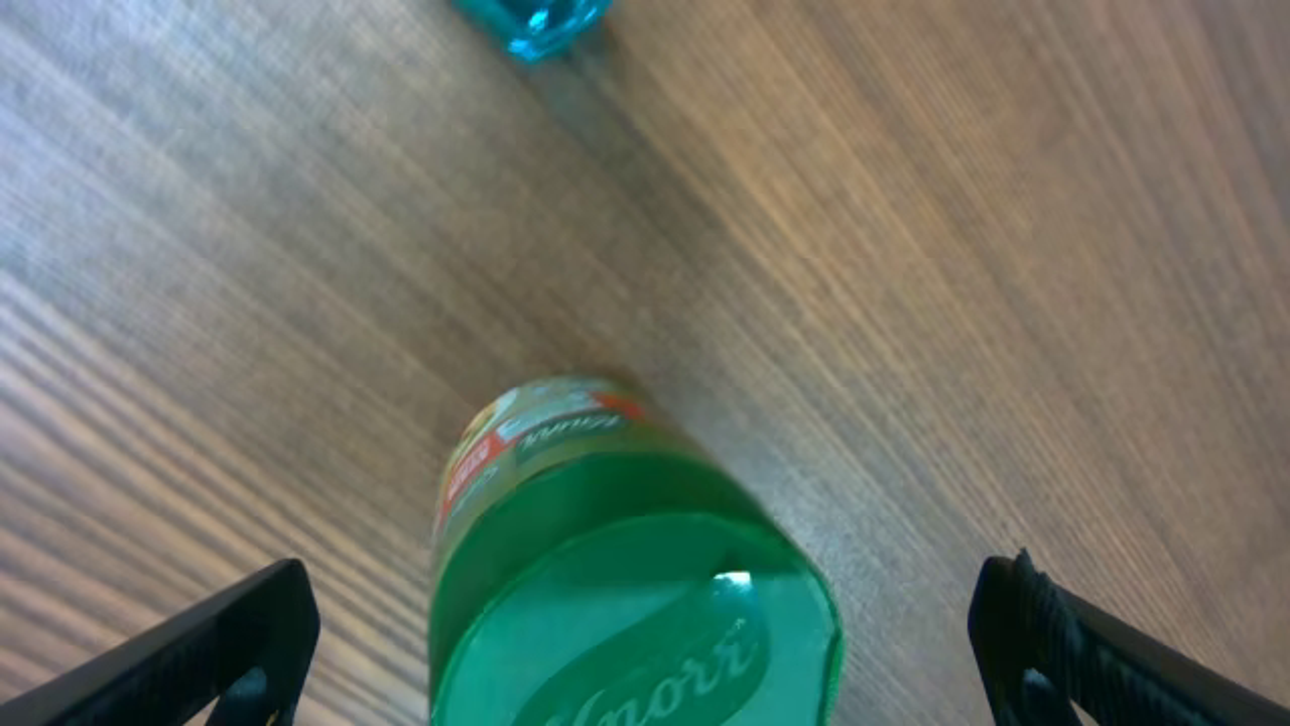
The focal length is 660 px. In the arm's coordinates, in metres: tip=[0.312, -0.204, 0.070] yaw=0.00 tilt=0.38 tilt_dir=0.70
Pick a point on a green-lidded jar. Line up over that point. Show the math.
Green-lidded jar: pixel (633, 612)
Spot straight below the gripper: (639, 595)
Offset right in the picture ~ -0.002 m
Offset up in the picture ~ -0.001 m
Picture right, in the arm's axes = (cos(yaw), sin(yaw)) = (cos(0.00), sin(0.00)) = (1.000, 0.000)
Picture up, in the arm's axes = (-sin(yaw), cos(yaw)) = (0.000, 1.000)
Move = offset right * picture right + offset up * picture up = -0.002 * (1.000, 0.000) + (-0.001) * (0.000, 1.000) = (-0.002, -0.001) m
Target = tip + move = (0.312, -0.204) + (-0.002, -0.001) = (0.310, -0.205) m
Distance to move = sqrt((-0.002)**2 + (-0.001)**2) = 0.002 m
Already lined up (within 0.02 m)? 0.002 < 0.02, so yes
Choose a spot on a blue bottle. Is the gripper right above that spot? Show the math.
Blue bottle: pixel (549, 33)
Spot straight below the gripper: (639, 595)
Offset right in the picture ~ -0.001 m
Offset up in the picture ~ 0.093 m
Picture right, in the arm's axes = (cos(yaw), sin(yaw)) = (cos(0.00), sin(0.00)) = (1.000, 0.000)
Picture up, in the arm's axes = (-sin(yaw), cos(yaw)) = (0.000, 1.000)
Move = offset right * picture right + offset up * picture up = -0.001 * (1.000, 0.000) + 0.093 * (0.000, 1.000) = (-0.001, 0.093) m
Target = tip + move = (0.312, -0.204) + (-0.001, 0.093) = (0.311, -0.111) m
Distance to move = sqrt((-0.001)**2 + 0.093**2) = 0.093 m
Lined up (within 0.02 m)? 0.093 >= 0.02, so no
